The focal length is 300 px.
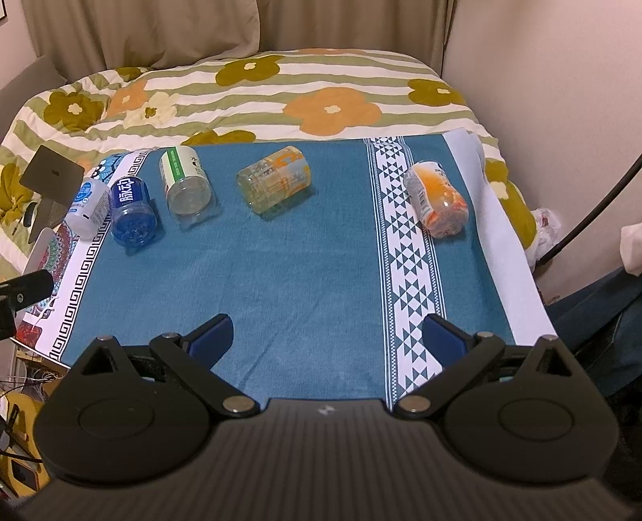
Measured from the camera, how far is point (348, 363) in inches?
10.72

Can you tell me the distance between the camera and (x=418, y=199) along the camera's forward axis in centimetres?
34.2

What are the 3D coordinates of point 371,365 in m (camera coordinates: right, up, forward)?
(0.045, -0.115, 0.270)

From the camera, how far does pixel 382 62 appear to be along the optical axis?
41.76 inches

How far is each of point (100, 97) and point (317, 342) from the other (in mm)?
1509

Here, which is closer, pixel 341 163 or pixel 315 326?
pixel 315 326

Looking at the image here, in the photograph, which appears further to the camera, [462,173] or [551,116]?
[551,116]

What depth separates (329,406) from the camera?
0.185 feet

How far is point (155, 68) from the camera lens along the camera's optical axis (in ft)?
4.104

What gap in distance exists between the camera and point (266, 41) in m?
1.194

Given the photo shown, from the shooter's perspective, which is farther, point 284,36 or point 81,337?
point 284,36

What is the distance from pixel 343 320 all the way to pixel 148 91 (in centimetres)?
126.2

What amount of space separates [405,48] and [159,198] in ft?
4.691

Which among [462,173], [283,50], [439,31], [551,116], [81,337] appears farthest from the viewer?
[283,50]

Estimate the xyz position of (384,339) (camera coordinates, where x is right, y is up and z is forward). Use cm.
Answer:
(5.9, -9.3, 28.5)

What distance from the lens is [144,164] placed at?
447mm

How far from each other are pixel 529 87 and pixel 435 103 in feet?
1.094

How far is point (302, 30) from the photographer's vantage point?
1.171 meters

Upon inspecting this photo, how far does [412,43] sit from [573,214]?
1152 mm

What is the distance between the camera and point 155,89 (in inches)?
38.86

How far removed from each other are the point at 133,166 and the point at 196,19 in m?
1.098

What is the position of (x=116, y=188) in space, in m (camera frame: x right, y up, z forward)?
(-0.281, 0.078, 0.327)

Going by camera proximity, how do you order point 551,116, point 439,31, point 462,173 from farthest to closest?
point 439,31 → point 551,116 → point 462,173
